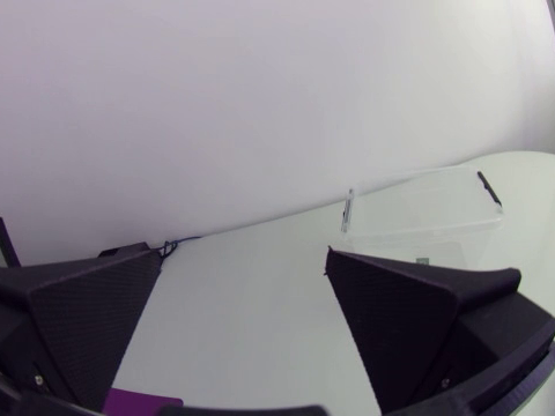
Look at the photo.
* **additional distance the spot at pixel (206,185) beyond the container @ (421,214) (m):** 0.13
* **straight-line distance the container @ (421,214) to the spot at pixel (206,185) (m):** 0.62
* **the spot at pixel (407,184) camera distance (m):** 0.77
* **camera depth of the spot at pixel (250,286) (m):** 0.61
* **lens-to-spot at pixel (414,372) distance (m):** 0.05
